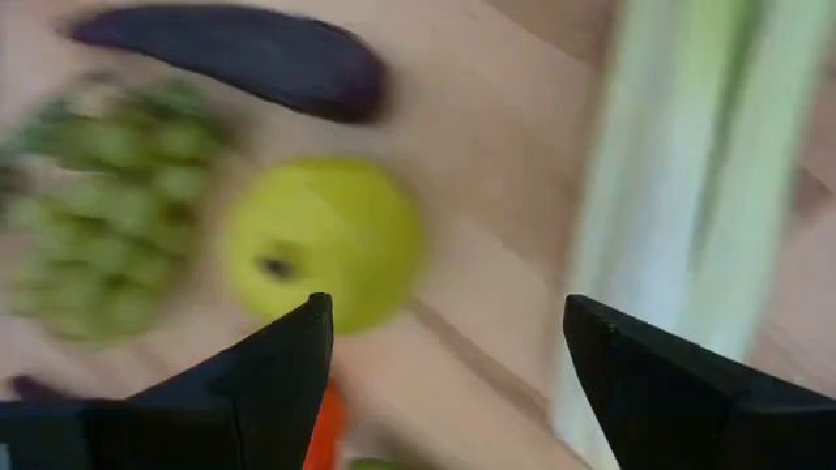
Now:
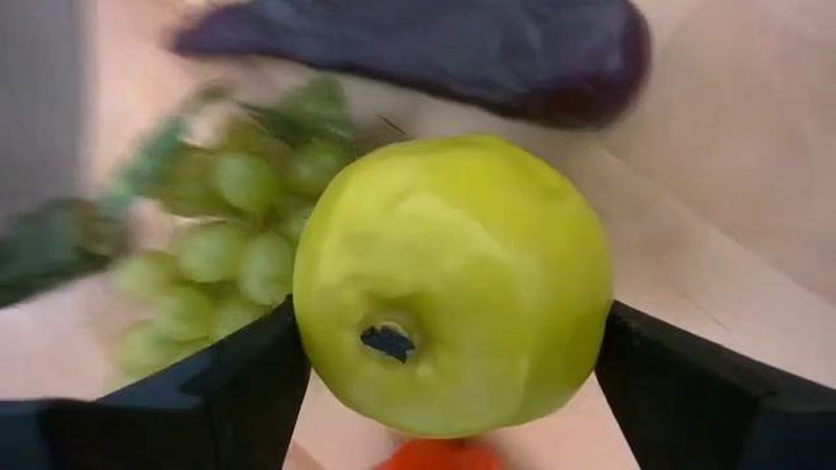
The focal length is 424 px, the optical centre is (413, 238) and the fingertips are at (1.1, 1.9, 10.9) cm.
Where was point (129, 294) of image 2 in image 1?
[24, 226]
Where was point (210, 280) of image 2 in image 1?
[92, 217]
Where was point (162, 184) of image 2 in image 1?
[52, 142]
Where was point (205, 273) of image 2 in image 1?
[87, 212]
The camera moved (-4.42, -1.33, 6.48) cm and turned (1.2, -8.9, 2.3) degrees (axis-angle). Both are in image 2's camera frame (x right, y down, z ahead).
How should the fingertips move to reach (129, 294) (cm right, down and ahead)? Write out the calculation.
In image 1: (24, 226)
Lens distortion: small
Without the rotation = (24, 226) rotated by (-1.2, 8.9, -2.3) degrees = (131, 248)
Parallax in y = 248 - 294 = -46 px
Pixels from centre = 248 - 238 = 10 px
Depth = (focal length * move down - pixels from centre * move ahead) / parallax = (424 * (-1.33) - 10 * 6.48) / (-46) = (-563.92 - 64.8) / (-46) = -628.72 / (-46) = 13.7 cm
Right of the camera = (x - centre x) * depth / focal length = (129 - 413) * 13.7 / 424 = -9.2 cm
Down from the camera = (y - centre y) * depth / focal length = (294 - 238) * 13.7 / 424 = 1.8 cm
From the fingertips = (right, down, depth) - fingertips = (-9.2, 1.8, 13.7) - (1.1, 1.9, 10.9) = (-10.3, -0.1, 2.8) cm
If I closed now, would that point be between the fingertips? no
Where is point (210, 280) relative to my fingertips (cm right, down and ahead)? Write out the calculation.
In image 1: (92, 217)
Lens distortion: small
Without the rotation = (92, 217) rotated by (-1.2, 8.9, -2.3) degrees = (185, 238)
Parallax in y = 238 - 280 = -42 px
Pixels from centre = 238 - 238 = 0 px
Depth = (focal length * move down - pixels from centre * move ahead) / parallax = (424 * (-1.33) - 0 * 6.48) / (-42) = (-563.92 - 0) / (-42) = -563.92 / (-42) = 13.4 cm
Right of the camera = (x - centre x) * depth / focal length = (210 - 413) * 13.4 / 424 = -6.4 cm
Down from the camera = (y - centre y) * depth / focal length = (280 - 238) * 13.4 / 424 = 1.3 cm
From the fingertips = (right, down, depth) - fingertips = (-6.4, 1.3, 13.4) - (1.1, 1.9, 10.9) = (-7.5, -0.6, 2.5) cm
If I closed now, would that point be between the fingertips? no
